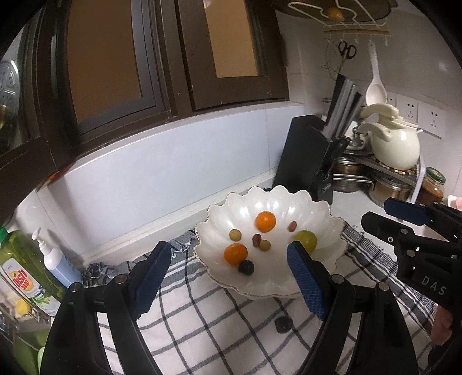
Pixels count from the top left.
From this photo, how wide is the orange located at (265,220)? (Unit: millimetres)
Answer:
46 millimetres
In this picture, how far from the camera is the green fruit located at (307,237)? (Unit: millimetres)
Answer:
299 millimetres
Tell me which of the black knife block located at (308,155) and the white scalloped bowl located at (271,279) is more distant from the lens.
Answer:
the black knife block
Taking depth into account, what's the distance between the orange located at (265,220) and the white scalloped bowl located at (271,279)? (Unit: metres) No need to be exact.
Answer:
0.13 metres
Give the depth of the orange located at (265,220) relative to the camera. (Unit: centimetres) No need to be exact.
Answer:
37 centimetres
